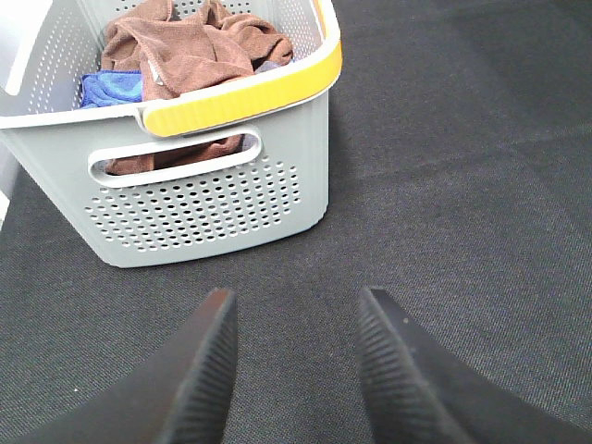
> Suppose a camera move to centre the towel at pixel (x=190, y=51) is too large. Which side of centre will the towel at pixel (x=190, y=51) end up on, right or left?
Right.
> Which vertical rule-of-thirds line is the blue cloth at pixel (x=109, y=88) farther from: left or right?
Right.
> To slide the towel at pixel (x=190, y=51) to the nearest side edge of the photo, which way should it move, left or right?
Left.
